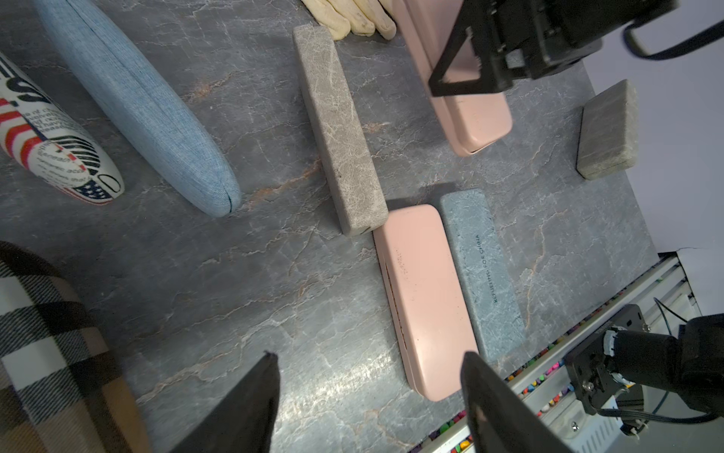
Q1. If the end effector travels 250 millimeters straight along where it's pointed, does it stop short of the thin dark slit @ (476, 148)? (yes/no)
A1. no

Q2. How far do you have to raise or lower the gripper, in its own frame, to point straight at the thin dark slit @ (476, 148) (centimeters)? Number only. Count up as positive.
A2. +4.0

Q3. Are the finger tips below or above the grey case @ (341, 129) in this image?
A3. below

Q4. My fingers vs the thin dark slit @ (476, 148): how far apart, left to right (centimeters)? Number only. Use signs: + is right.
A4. +10.2

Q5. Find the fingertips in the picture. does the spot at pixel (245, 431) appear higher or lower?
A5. lower

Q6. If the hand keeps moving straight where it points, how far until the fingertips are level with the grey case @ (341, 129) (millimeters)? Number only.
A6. 143

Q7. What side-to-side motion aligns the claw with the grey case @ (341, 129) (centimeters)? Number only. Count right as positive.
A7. -1.7

